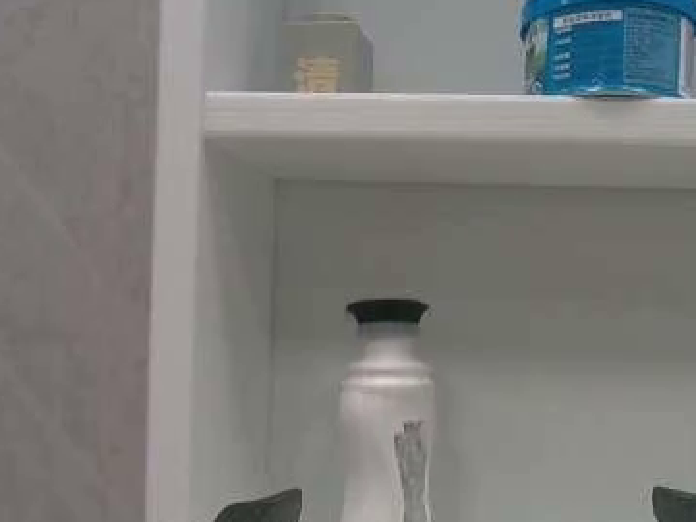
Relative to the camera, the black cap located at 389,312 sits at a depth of 312 mm.
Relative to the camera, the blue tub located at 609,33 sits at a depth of 265 mm.
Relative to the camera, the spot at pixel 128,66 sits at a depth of 418 mm.
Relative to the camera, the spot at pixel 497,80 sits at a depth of 361 mm.
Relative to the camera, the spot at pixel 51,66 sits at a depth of 433 mm.
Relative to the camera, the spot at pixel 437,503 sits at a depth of 363 mm.
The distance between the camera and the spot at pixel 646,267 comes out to 346 mm.
